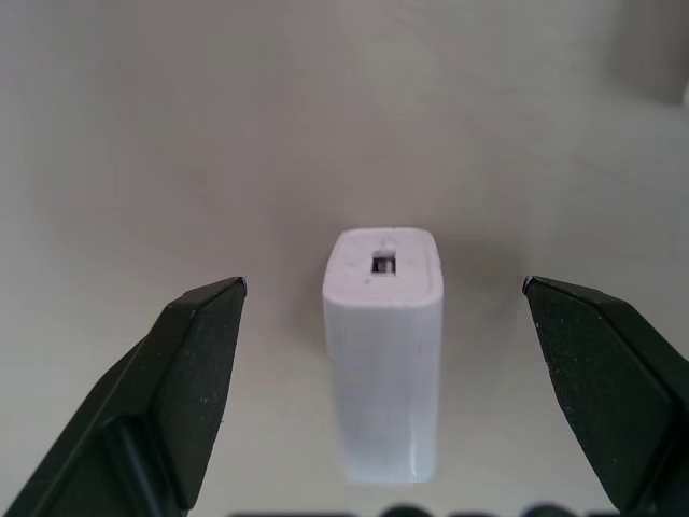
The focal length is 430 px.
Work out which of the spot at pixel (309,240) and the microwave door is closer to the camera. I don't see the microwave door anywhere in the frame.
